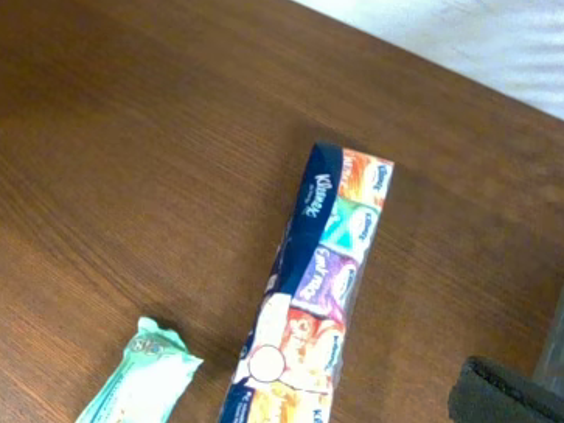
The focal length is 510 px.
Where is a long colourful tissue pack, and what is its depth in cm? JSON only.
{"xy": [274, 420], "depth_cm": 35.0}
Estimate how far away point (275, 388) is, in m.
0.36
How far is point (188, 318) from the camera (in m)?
0.44
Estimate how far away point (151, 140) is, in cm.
53.2
